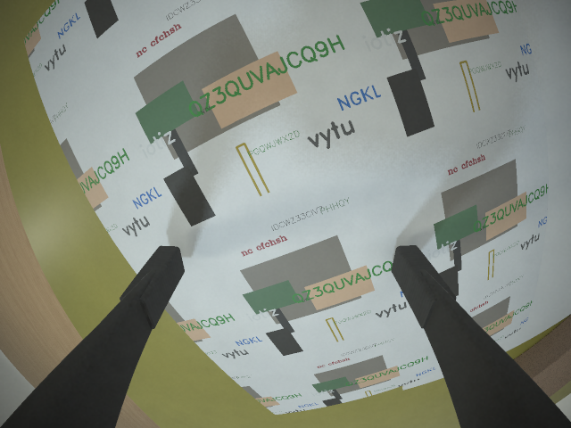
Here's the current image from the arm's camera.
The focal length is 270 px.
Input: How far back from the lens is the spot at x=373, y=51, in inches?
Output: 2.9 in
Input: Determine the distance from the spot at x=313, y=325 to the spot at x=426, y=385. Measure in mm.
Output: 131 mm
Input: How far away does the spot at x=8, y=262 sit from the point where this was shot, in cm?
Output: 103.3 cm
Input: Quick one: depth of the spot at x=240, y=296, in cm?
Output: 11.7 cm
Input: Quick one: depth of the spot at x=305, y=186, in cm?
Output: 9.4 cm
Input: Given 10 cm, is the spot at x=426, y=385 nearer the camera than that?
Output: nope
